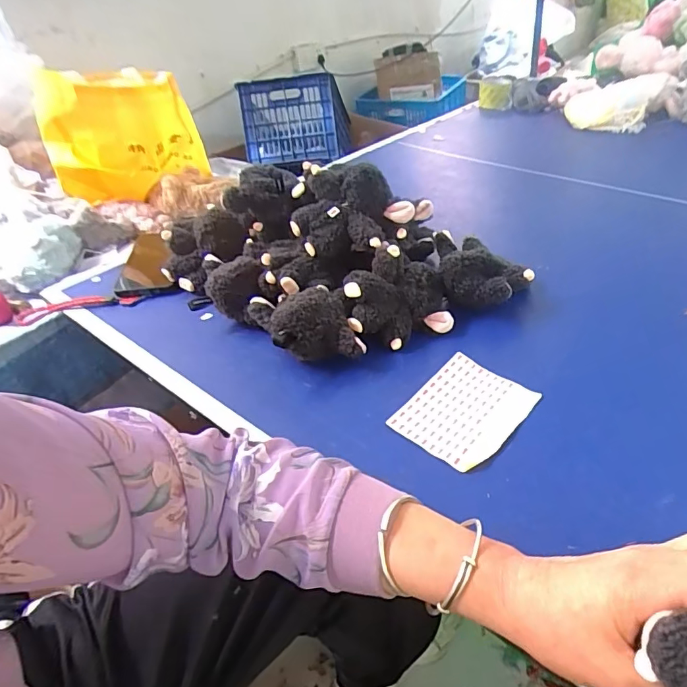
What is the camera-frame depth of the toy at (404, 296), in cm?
53.1
